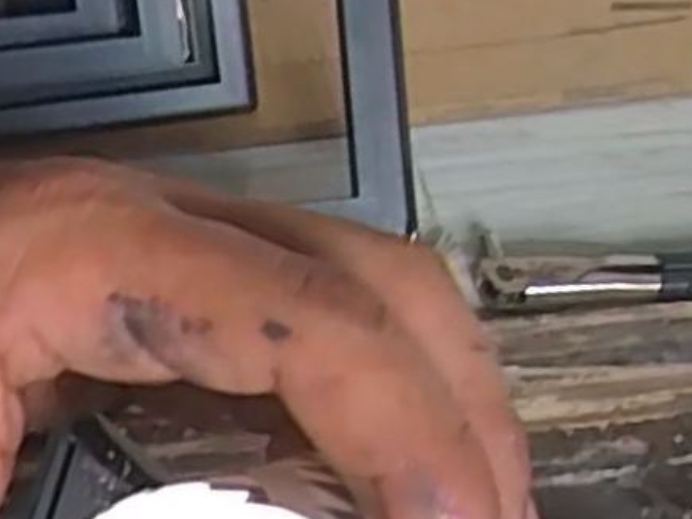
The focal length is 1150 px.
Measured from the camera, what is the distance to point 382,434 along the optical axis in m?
0.15

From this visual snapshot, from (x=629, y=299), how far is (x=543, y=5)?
407mm

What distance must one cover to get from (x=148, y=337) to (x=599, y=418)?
69.0cm

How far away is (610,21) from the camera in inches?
46.13

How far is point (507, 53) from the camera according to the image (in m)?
1.13

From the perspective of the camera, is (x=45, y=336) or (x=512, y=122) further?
(x=512, y=122)

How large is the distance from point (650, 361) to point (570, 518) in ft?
0.51

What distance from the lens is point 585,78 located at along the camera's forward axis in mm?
1105

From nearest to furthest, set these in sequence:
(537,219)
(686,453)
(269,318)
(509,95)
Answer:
(269,318)
(686,453)
(537,219)
(509,95)

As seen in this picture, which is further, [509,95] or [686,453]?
[509,95]

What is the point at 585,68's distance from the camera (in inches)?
43.81

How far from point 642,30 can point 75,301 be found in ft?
3.58

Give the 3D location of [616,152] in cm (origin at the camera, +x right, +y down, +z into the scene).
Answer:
(24.4, -9.6, 102.8)

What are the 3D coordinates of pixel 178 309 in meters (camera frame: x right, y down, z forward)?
(-0.022, 0.006, 0.152)

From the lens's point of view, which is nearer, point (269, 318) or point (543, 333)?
point (269, 318)

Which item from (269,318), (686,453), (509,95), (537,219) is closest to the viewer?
(269,318)

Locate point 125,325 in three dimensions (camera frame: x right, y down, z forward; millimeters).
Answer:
(-29, 9, 156)

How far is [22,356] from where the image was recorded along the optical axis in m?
0.17

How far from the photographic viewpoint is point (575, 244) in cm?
93.5

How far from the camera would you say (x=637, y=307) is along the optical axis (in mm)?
879

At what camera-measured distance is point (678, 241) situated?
0.96m

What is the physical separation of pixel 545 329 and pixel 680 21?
0.48 m
